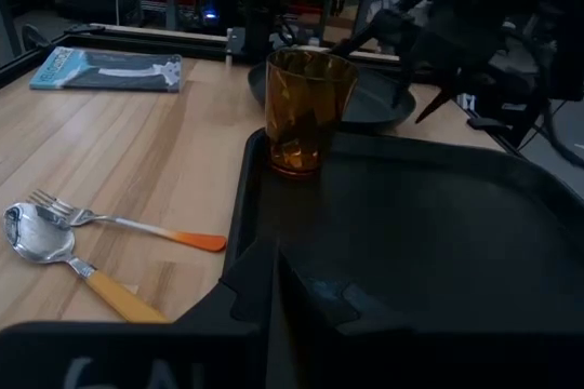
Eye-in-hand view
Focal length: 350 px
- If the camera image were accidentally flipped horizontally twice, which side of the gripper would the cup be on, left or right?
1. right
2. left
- 1. right
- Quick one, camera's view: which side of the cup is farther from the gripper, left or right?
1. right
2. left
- 1. right
